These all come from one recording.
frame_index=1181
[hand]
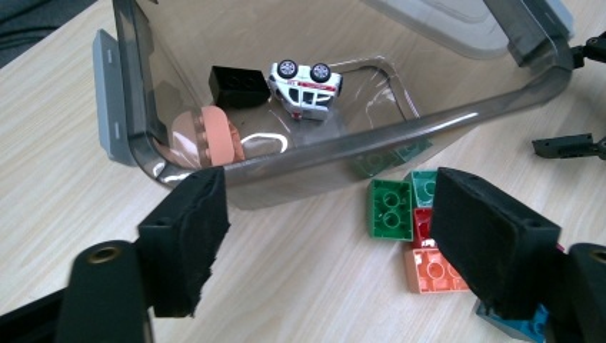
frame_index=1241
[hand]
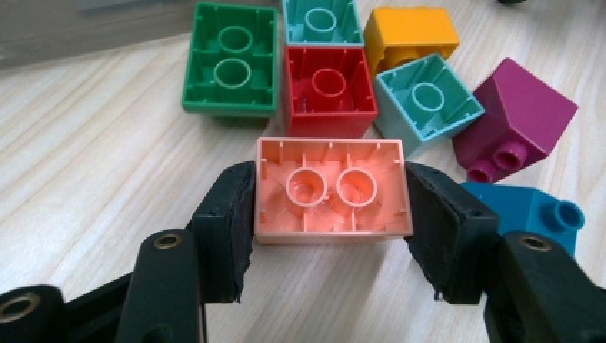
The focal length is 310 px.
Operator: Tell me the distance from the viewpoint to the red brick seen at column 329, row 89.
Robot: 0.123m.
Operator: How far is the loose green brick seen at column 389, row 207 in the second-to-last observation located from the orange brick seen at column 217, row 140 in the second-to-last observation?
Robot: 0.147m.
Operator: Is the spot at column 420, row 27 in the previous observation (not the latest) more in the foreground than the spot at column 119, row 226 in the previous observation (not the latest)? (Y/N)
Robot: N.
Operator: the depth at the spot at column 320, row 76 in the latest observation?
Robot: 0.119m.
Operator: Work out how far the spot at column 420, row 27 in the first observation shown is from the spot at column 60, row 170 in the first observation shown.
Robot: 0.382m.
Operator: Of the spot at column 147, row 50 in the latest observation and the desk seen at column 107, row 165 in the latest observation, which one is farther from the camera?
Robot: The spot at column 147, row 50 in the latest observation.
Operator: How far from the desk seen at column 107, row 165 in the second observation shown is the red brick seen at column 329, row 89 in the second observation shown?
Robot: 0.090m.
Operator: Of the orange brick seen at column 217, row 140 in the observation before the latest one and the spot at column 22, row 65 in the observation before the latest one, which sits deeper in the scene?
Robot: The spot at column 22, row 65 in the observation before the latest one.
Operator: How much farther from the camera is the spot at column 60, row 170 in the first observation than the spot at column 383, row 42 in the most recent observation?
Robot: 0.156m.
